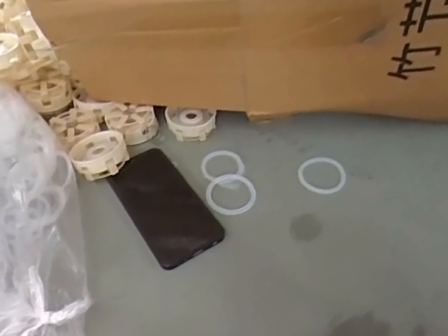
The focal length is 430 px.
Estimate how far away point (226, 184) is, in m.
0.536
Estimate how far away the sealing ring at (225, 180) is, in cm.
50.9
